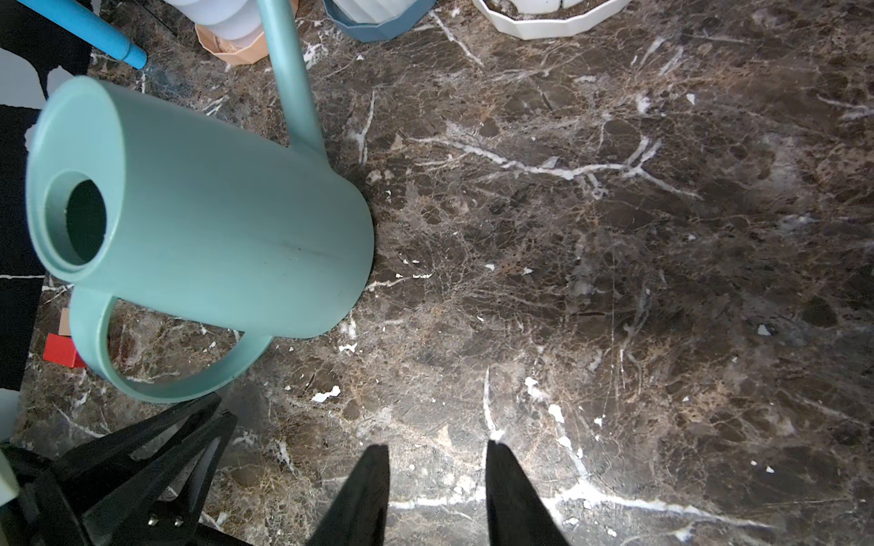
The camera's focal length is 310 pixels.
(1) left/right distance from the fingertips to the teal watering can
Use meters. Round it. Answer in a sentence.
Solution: In the left-right direction, the teal watering can is displaced from the claw by 0.12 metres to the left.
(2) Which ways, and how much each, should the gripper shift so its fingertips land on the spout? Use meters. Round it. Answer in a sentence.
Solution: The end effector reaches the spout with its fingertips after moving 0.09 metres to the left, 0.14 metres up and 0.16 metres forward.
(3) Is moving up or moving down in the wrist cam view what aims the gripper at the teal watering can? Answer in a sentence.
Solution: The gripper, to aim squarely at the teal watering can, must move in the image up.
